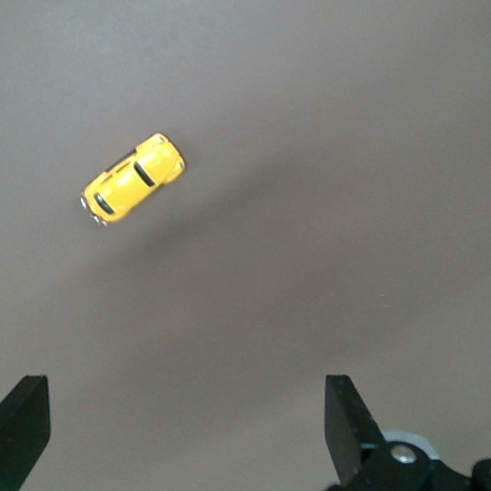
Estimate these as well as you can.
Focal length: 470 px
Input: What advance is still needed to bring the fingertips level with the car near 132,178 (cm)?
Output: approx. 29.9 centimeters
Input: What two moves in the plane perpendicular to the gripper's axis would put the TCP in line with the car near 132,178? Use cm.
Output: 7.3 centimeters left, then 6.3 centimeters up
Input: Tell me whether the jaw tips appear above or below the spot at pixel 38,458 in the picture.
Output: above
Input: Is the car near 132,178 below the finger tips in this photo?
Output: no
